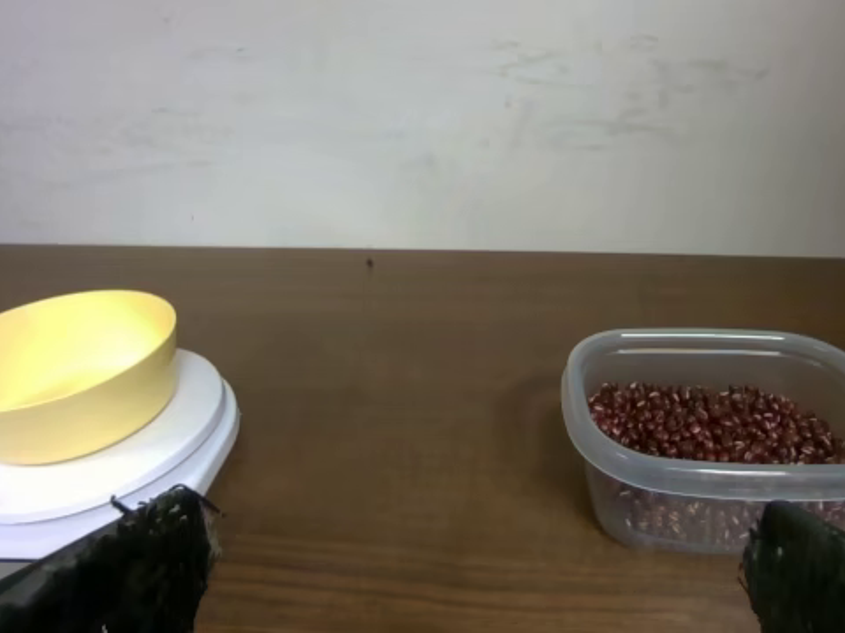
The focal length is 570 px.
Operator: In this wrist-cam shot, is the pale yellow bowl at <53, 377> on the left or the right side of the fingers?
Robot: Left
Operator: sideways move needed to align with the white scale at <9, 510>, in millimeters?
Robot: Left: 229 millimetres
Operator: Along the approach axis, how far is the pale yellow bowl at <53, 377> ahead of the jaws, in millimeters?
Robot: 226 millimetres
Operator: What advance is still needed to bring the fingertips level with the white scale at <9, 510>, in millimeters?
Robot: 135 millimetres
